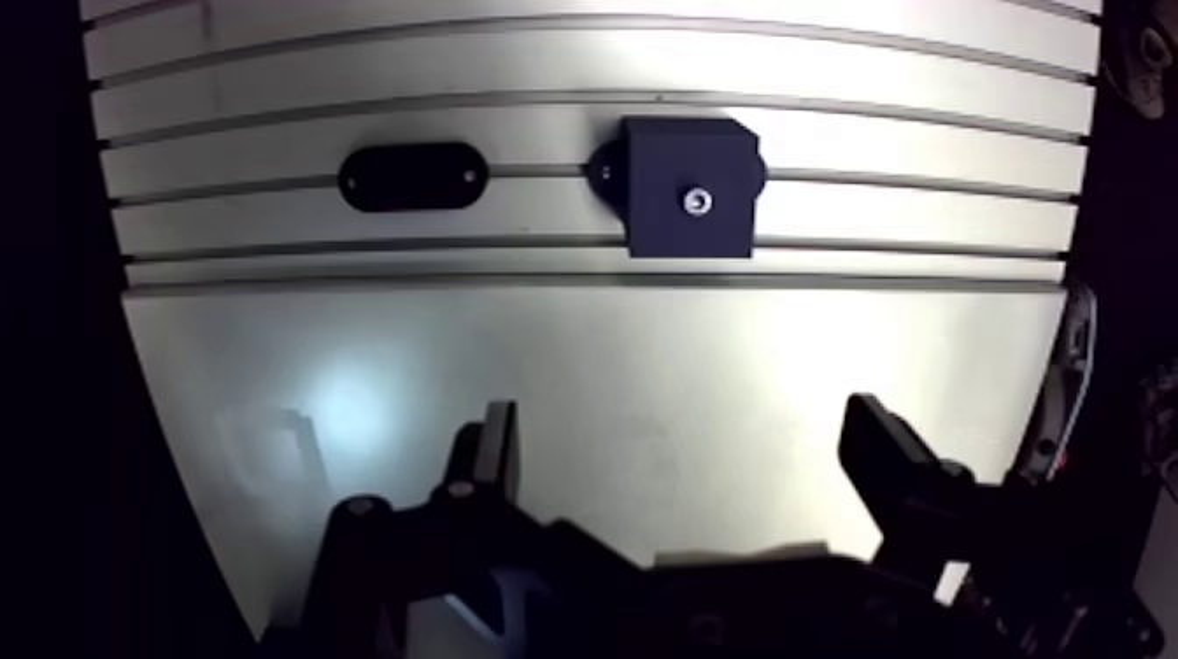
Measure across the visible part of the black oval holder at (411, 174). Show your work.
Real size ≈ 4.6 cm
Edges: (413, 142), (413, 211)
Apparent size = 211 − 142 = 69 px
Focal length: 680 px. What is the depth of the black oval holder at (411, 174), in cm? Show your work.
Distance from the camera = focal length × real size / apparent size = 680 × 4.6 / 69 = 45.3 cm
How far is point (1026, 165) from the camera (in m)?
0.416
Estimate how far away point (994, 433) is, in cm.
51.1
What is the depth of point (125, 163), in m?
0.440
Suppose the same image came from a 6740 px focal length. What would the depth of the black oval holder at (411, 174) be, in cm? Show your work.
Distance from the camera = focal length × real size / apparent size = 6740 × 4.6 / 69 = 449.3 cm
